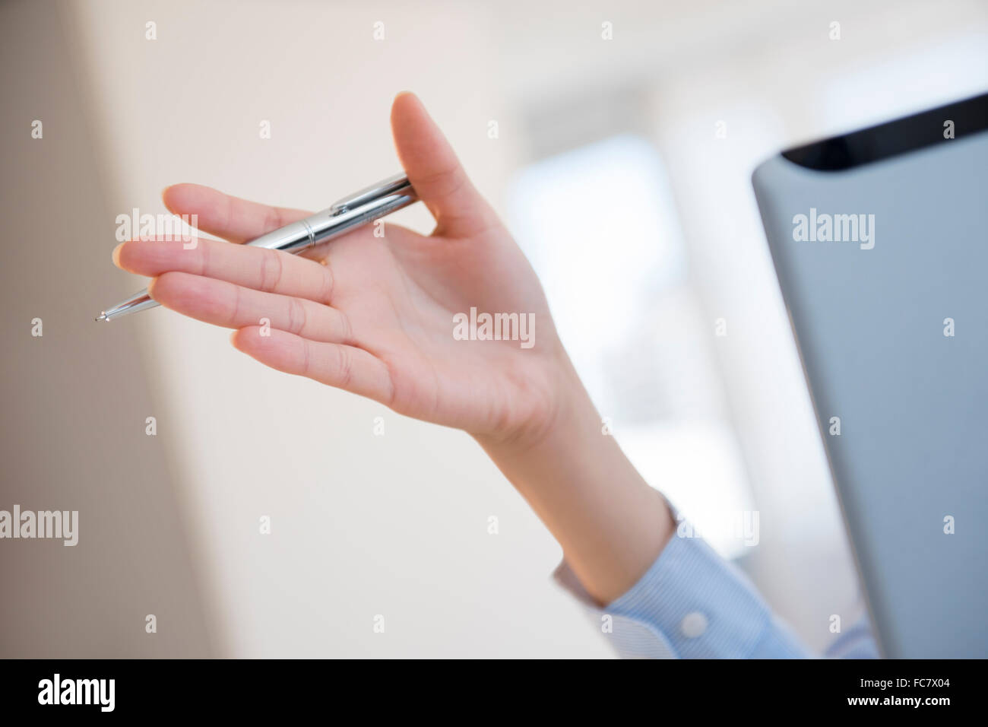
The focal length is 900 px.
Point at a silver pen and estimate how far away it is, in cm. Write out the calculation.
Pixel: (309, 230)
Edges: (99, 319), (410, 186)
Span in pixels = sqrt((410 - 99)^2 + (319 - 186)^2) = 338 px
Real span: about 12.9 cm
Distance = focal length * real span / span in pixels = 900 * 12.9 / 338 = 34.3 cm
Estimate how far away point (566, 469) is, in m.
0.384
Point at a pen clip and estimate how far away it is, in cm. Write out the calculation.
Pixel: (371, 194)
Edges: (329, 211), (407, 178)
Span in pixels = sqrt((407 - 329)^2 + (211 - 178)^2) = 85 px
Real span: about 3.2 cm
Distance = focal length * real span / span in pixels = 900 * 3.2 / 85 = 33.9 cm
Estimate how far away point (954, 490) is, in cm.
28.8
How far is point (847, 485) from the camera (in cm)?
28.4
